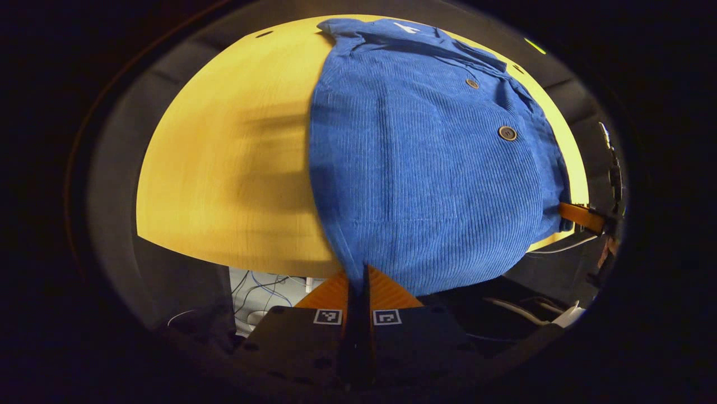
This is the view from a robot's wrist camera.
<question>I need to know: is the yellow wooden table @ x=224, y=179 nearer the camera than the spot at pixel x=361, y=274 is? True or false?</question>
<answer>false</answer>
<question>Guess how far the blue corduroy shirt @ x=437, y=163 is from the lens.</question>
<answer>14.3 cm</answer>
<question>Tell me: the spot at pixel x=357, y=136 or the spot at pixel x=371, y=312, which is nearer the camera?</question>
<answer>the spot at pixel x=371, y=312</answer>
